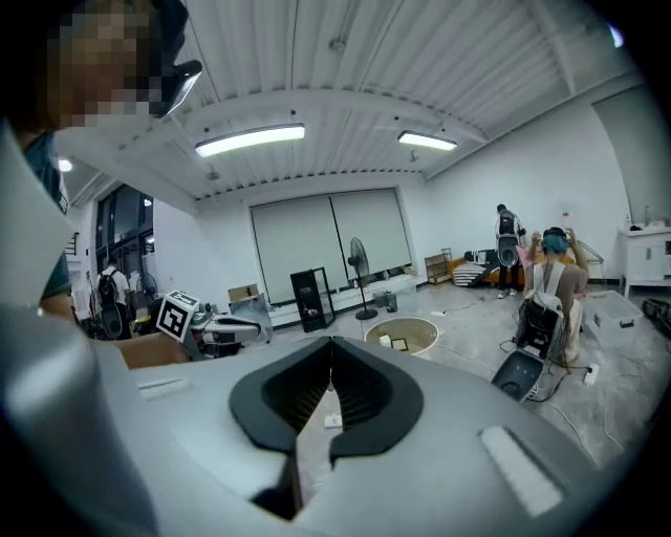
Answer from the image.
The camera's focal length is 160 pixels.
[request] So how far away from us is the point at (469,232) in this picture? No need to be exact. Spell it out.
[reply] Three hundred eight centimetres
[request] How far is the point at (374,300) from me, looking through this camera? No need to be exact. Spell it out.
[reply] Three hundred thirty-eight centimetres
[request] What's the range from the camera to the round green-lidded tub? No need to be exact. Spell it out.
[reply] Not in this picture
[request] How far into the scene is the round tub, counting from the camera? No need to be exact. Spell it out.
[reply] One hundred forty-six centimetres
